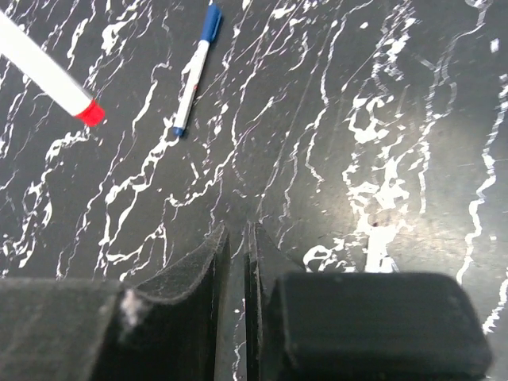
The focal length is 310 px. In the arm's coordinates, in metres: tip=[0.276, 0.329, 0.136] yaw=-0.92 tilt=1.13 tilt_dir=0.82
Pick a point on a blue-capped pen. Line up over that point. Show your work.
Blue-capped pen: at (214, 13)
Where the gripper would land: (291, 243)
Gap right in the picture ≈ -0.067 m
Gap up in the picture ≈ 0.231 m
Picture right, in the arm's axes = (cos(yaw), sin(yaw)) = (cos(-0.92), sin(-0.92)) = (0.606, -0.796)
Picture up, in the arm's axes = (-sin(yaw), cos(yaw)) = (0.796, 0.606)
Move = gap right × picture right + gap up × picture up = -0.067 × (0.606, -0.796) + 0.231 × (0.796, 0.606) = (0.143, 0.193) m
Goal = tip + move = (0.276, 0.329) + (0.143, 0.193) = (0.419, 0.522) m
Distance to move = √(0.143² + 0.193²) = 0.240 m
Lined up already (within 0.02 m)? 0.240 ≥ 0.02, so no
